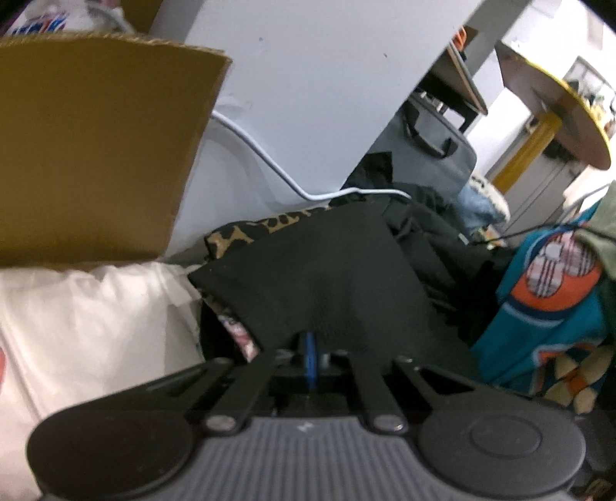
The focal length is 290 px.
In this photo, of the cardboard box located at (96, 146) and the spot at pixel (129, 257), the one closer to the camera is the cardboard box located at (96, 146).
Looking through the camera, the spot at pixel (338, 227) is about 26.5 centimetres away.
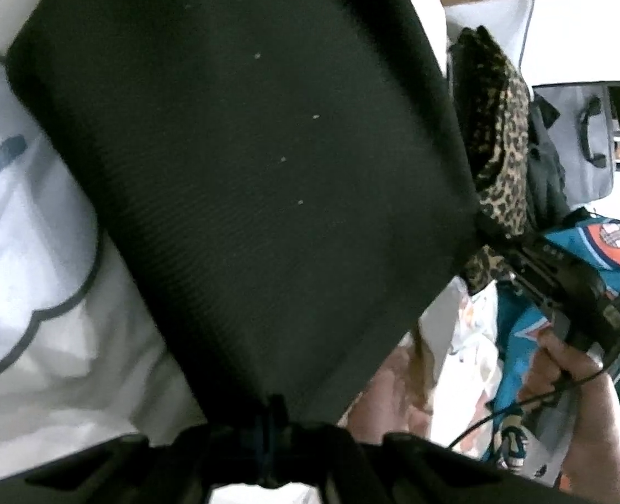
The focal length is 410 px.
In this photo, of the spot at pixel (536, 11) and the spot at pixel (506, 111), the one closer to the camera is the spot at pixel (506, 111).
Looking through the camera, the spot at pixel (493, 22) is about 51.1 centimetres away.
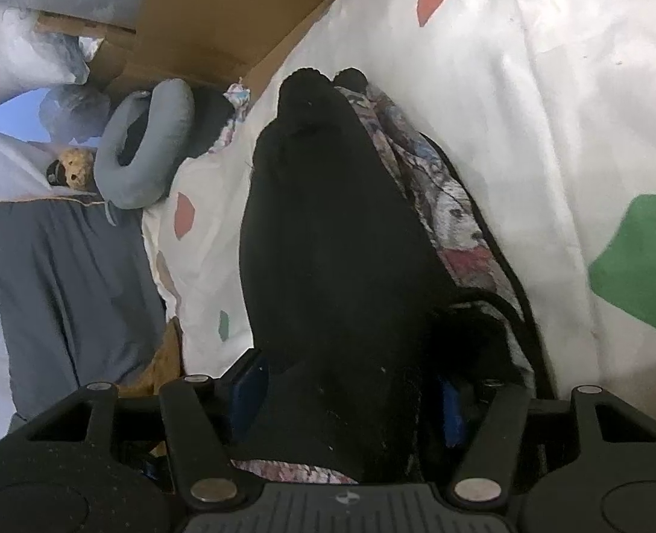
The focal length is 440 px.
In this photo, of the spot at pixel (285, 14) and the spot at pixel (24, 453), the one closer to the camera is the spot at pixel (24, 453).
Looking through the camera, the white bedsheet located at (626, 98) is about 12.4 centimetres away.
